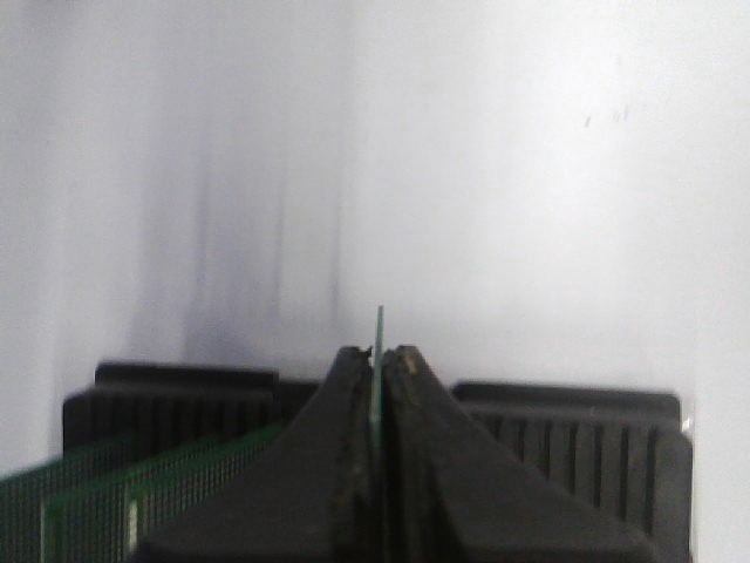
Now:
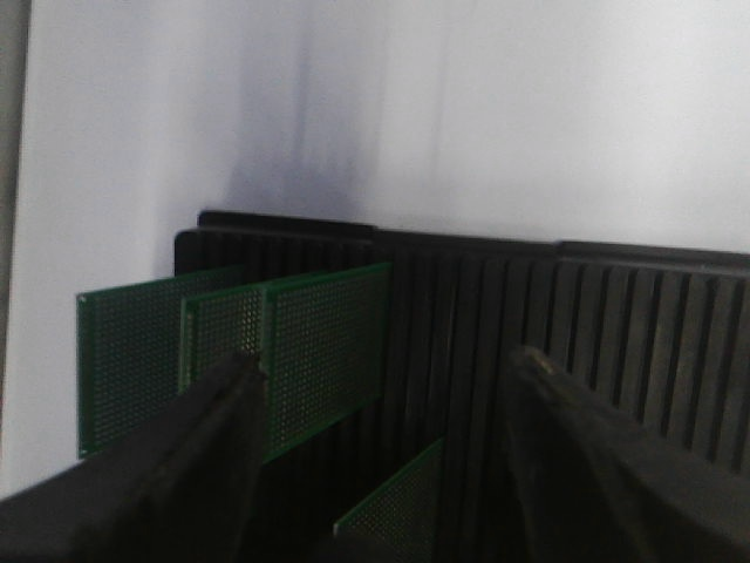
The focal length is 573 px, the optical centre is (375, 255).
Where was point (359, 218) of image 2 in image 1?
[261, 365]
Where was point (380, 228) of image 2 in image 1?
[281, 377]
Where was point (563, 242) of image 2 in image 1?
[460, 385]
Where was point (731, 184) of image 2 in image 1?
[615, 323]
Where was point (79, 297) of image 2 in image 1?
out of view
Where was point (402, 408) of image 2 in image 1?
out of view
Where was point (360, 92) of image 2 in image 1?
[259, 238]
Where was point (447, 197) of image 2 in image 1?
[348, 341]
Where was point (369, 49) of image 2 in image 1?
[267, 198]
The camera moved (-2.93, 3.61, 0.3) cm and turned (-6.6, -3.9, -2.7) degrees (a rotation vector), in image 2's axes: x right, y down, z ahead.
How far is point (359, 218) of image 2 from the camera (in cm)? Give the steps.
In image 1: (261, 365)
Lens distortion: small
With the camera's turn undone = (261, 365) rotated by (6.6, 3.9, 2.7) degrees = (299, 292)
Parallax in y = 292 - 218 = 74 px
Pixels from centre = 292 - 255 = 37 px
Depth = (focal length * move down - pixels from centre * move ahead) / parallax = (573 * 3.61 - 37 * 0.3) / 74 = (2068.53 - 11.1) / 74 = 2057.43 / 74 = 27.8 cm
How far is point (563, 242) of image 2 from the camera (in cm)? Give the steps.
In image 1: (460, 385)
Lens distortion: small
With the camera's turn undone = (460, 385) rotated by (6.6, 3.9, 2.7) degrees = (494, 323)
Parallax in y = 323 - 242 = 81 px
Pixels from centre = 323 - 255 = 68 px
Depth = (focal length * move down - pixels from centre * move ahead) / parallax = (573 * 3.61 - 68 * 0.3) / 81 = (2068.53 - 20.4) / 81 = 2048.13 / 81 = 25.3 cm
